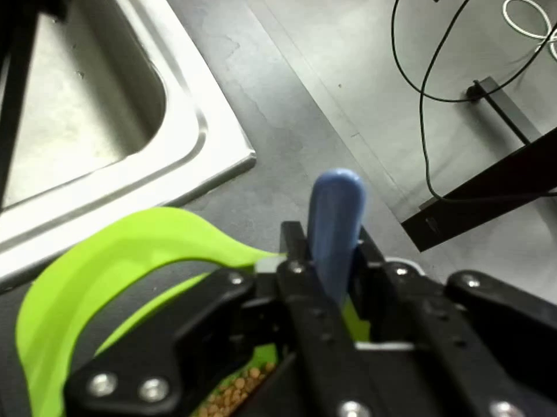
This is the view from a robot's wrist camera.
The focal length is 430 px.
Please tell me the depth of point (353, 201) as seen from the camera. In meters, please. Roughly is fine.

Close to 0.15 m.

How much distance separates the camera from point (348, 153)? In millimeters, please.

The depth is 304 mm.

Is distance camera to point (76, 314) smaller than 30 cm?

yes

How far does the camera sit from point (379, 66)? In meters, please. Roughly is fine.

1.52 m, roughly.

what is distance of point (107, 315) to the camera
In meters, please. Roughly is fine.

It's about 0.24 m away.

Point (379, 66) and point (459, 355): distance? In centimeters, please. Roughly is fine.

Around 156 cm, point to point.

